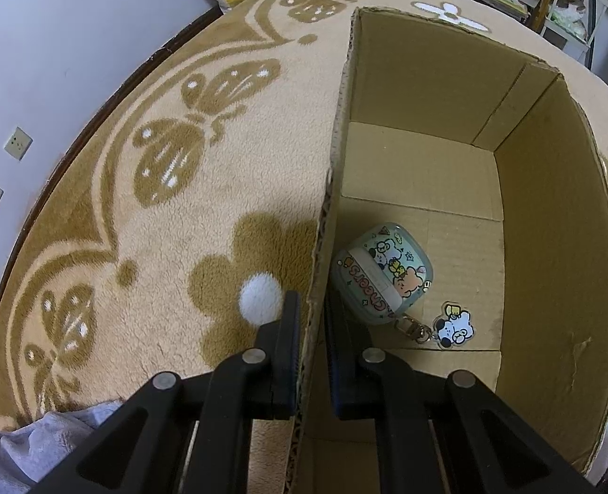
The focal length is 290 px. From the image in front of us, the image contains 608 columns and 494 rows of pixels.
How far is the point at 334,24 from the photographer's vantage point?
0.891 feet

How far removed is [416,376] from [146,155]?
284 millimetres

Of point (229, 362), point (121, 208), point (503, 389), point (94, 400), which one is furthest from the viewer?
point (121, 208)

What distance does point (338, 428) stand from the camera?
0.515 feet

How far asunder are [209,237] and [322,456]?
173mm

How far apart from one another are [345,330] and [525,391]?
0.14 m

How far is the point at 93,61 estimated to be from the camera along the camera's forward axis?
0.63m

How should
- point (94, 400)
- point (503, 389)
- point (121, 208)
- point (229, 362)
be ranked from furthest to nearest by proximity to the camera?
point (121, 208) > point (94, 400) > point (503, 389) > point (229, 362)

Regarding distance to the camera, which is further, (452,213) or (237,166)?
(237,166)

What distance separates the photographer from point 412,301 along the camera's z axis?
0.520ft

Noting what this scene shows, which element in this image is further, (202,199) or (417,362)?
(202,199)

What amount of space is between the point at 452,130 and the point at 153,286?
263 millimetres

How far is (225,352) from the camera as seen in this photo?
0.18 m

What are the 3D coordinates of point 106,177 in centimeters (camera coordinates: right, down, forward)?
(-20.7, -6.8, 24.6)

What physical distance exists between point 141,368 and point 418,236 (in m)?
0.23

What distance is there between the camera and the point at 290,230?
0.20 m

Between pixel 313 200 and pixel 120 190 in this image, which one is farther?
pixel 120 190

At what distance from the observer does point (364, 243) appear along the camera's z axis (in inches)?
6.57

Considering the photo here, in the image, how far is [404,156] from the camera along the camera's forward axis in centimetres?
20.6

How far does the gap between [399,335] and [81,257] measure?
0.29 meters

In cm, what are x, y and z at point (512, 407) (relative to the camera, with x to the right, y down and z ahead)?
(13.2, 10.7, 13.0)

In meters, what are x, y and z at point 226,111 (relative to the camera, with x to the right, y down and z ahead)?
(-0.075, -0.127, 0.248)

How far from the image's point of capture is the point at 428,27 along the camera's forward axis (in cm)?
11.5
